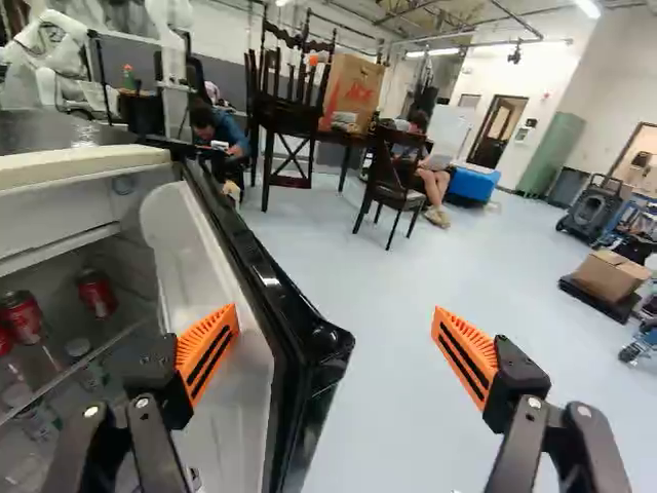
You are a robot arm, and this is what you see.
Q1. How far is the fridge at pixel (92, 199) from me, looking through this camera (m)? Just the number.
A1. 0.404

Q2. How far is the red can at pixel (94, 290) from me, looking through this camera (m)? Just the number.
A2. 0.520

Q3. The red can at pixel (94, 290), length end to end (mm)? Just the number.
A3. 120

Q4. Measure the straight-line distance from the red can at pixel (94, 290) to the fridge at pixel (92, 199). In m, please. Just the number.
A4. 0.234

